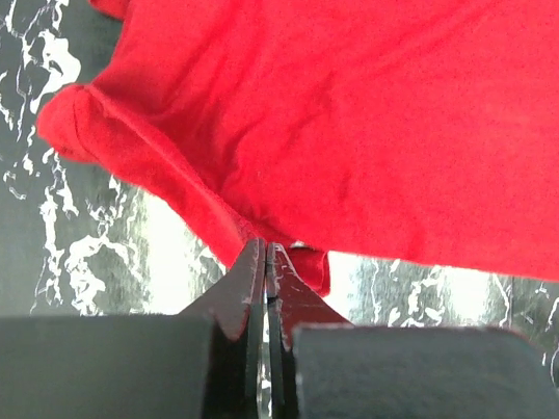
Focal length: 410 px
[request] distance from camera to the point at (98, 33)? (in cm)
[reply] 29.2 cm
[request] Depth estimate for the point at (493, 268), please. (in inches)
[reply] 13.2 in
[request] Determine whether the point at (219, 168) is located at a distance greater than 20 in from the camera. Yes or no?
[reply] no
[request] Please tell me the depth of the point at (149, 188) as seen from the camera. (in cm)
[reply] 28.1 cm
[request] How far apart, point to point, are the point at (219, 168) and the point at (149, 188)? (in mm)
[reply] 55 mm
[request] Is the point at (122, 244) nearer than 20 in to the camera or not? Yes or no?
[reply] yes
